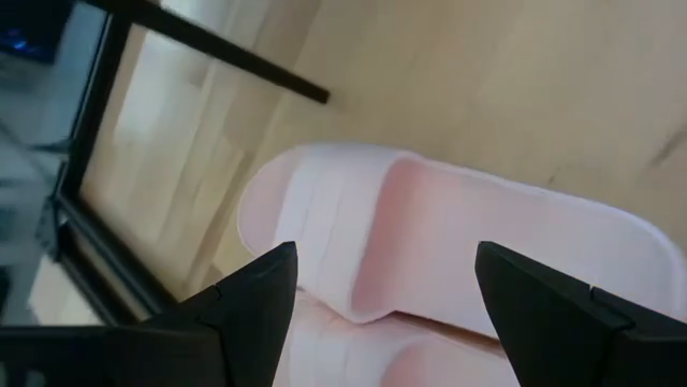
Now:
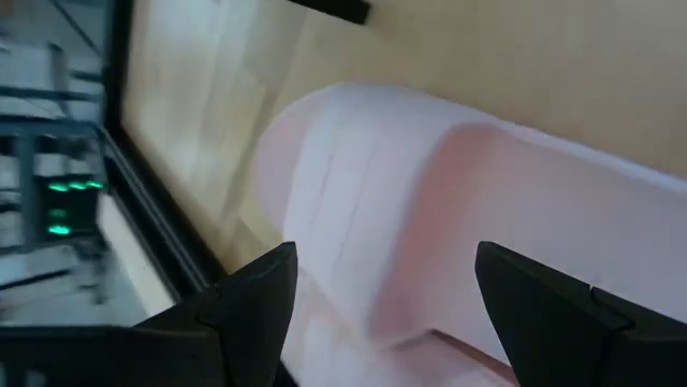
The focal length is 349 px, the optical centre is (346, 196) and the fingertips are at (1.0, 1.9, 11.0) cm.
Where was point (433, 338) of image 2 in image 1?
[394, 317]
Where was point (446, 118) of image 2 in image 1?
[390, 155]
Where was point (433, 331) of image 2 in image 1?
[395, 312]
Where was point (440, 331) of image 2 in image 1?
[401, 311]
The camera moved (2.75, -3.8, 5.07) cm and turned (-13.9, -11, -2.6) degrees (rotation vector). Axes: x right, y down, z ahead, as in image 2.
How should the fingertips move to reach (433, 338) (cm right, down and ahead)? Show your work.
Match in image 1: (394, 317)
Lens distortion: small
Corrected for the turn = (394, 317) rotated by (13.9, 11, 2.6) degrees = (457, 234)
Parallax in y = 234 - 338 = -104 px
Pixels from centre = 234 - 196 = 38 px
Depth = (focal length · move down - pixels from centre · move ahead) / parallax = (349 · (-3.8) - 38 · 5.07) / (-104) = (-1326.2 - 192.66) / (-104) = -1518.86 / (-104) = 14.6 cm
Right of the camera = (x - centre x) · depth / focal length = (433 - 346) · 14.6 / 349 = 3.6 cm
Down from the camera = (y - centre y) · depth / focal length = (338 - 196) · 14.6 / 349 = 5.9 cm
Offset = (right, down, depth) - fingertips = (3.6, 5.9, 14.6) - (1.0, 1.9, 11.0) = (2.6, 4.0, 3.6) cm
Would closing now pinch that exact spot? no
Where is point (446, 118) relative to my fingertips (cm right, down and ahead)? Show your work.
Match in image 1: (390, 155)
Lens distortion: small
Corrected for the turn = (390, 155) rotated by (13.9, 11, 2.6) degrees = (470, 64)
Parallax in y = 64 - 118 = -54 px
Pixels from centre = 64 - 196 = -132 px
Depth = (focal length · move down - pixels from centre · move ahead) / parallax = (349 · (-3.8) - (-132) · 5.07) / (-54) = (-1326.2 - (-669.24)) / (-54) = -656.96 / (-54) = 12.2 cm
Right of the camera = (x - centre x) · depth / focal length = (446 - 346) · 12.2 / 349 = 3.5 cm
Down from the camera = (y - centre y) · depth / focal length = (118 - 196) · 12.2 / 349 = -2.7 cm
Offset = (right, down, depth) - fingertips = (3.5, -2.7, 12.2) - (1.0, 1.9, 11.0) = (2.5, -4.6, 1.2) cm
Would closing now pinch that exact spot? no
